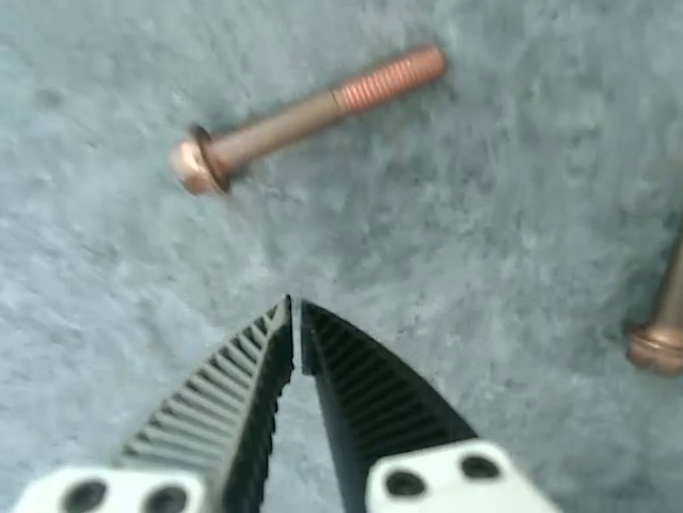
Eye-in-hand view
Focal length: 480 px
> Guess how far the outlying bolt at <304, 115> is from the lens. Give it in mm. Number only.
126
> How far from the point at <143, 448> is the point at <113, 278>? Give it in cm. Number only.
8.1
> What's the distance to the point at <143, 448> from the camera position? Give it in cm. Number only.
8.1
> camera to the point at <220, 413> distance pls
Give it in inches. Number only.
3.4
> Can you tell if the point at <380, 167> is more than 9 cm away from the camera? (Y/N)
Y
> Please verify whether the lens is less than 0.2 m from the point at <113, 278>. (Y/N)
Y
